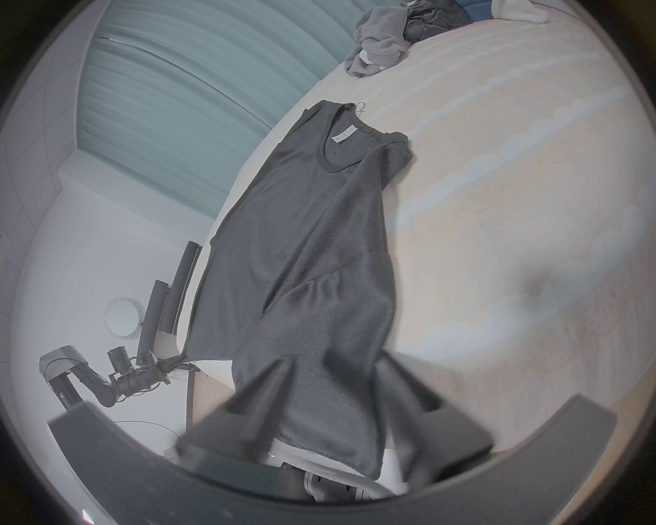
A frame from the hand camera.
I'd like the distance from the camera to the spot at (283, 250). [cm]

19 centimeters.

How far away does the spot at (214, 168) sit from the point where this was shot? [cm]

164 centimeters.

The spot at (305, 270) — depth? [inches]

6 inches.

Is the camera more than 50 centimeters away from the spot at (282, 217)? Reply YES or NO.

NO.

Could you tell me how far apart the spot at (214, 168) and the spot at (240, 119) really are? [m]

0.71 meters.

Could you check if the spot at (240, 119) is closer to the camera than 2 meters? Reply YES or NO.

YES.

